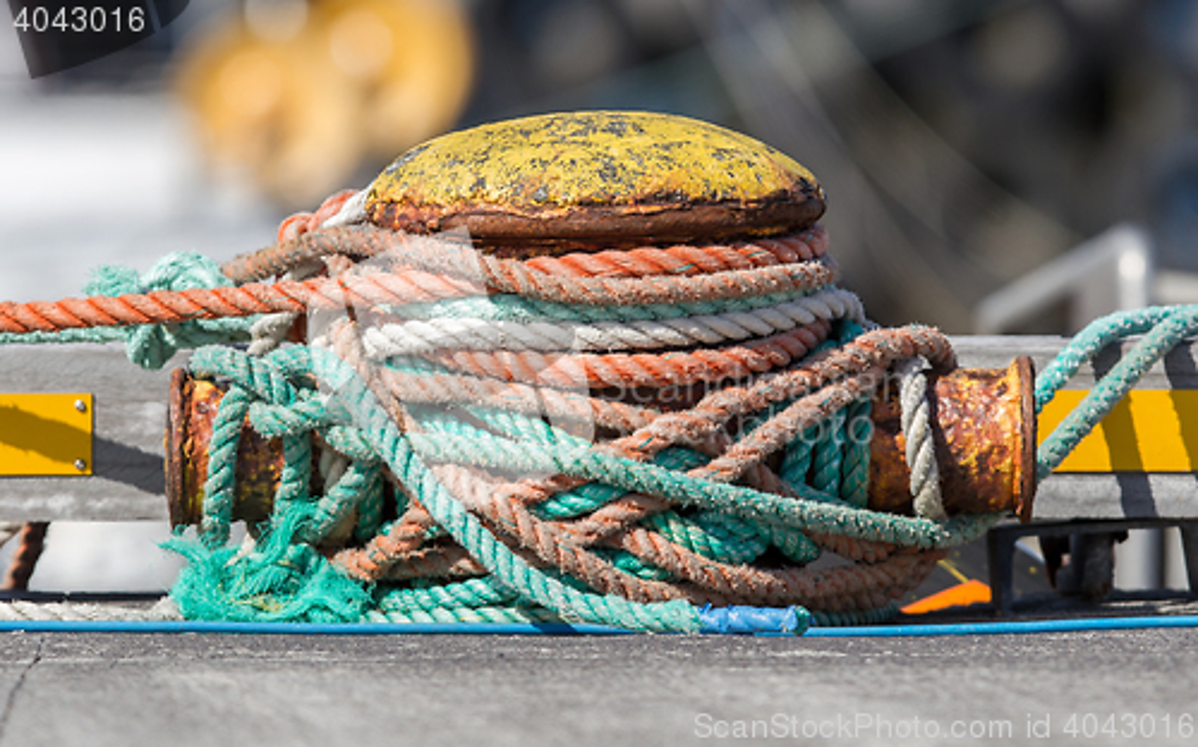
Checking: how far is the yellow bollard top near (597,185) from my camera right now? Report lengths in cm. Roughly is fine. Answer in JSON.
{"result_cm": 115}
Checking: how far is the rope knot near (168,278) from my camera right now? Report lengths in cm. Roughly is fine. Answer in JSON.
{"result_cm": 130}
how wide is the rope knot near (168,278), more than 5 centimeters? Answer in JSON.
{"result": true}
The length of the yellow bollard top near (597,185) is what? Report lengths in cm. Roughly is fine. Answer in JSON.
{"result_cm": 29}
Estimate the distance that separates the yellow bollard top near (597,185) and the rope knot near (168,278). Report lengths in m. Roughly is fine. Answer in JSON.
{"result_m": 0.35}
